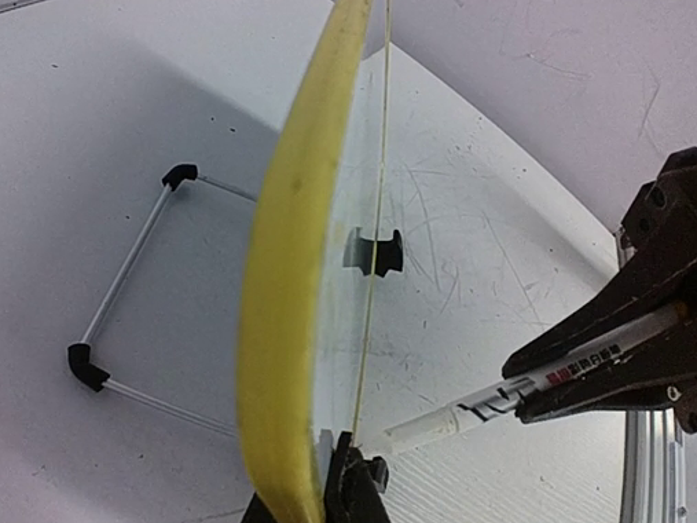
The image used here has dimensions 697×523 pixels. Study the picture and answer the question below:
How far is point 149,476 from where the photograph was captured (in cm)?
19.3

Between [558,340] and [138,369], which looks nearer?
[558,340]

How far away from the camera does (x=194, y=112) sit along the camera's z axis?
1.149 ft

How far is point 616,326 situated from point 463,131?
48.7 cm

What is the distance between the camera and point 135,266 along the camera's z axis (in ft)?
0.83

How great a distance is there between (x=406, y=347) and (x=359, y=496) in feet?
0.82

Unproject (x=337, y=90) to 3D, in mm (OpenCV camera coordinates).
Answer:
(-2, -26, 69)

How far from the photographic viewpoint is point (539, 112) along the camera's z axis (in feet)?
2.13

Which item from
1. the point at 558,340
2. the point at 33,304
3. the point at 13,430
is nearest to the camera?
the point at 558,340

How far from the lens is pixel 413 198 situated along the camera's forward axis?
428 millimetres

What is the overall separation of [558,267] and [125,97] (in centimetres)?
47.2

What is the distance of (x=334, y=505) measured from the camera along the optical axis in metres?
0.07

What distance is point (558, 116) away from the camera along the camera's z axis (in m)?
0.64

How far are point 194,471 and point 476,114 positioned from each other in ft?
1.96

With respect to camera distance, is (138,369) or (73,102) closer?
(138,369)

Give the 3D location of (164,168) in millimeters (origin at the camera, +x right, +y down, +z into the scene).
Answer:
(-128, -63, 303)

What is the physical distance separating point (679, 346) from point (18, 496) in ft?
0.86

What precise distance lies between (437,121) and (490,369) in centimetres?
32.8

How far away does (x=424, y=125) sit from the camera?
529 mm

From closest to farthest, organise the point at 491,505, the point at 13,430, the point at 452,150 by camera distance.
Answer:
the point at 13,430
the point at 491,505
the point at 452,150

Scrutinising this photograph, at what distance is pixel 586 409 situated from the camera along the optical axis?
14.6 cm

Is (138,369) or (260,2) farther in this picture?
(260,2)

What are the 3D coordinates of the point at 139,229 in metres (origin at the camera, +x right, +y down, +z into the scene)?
(-0.128, -0.019, 0.266)
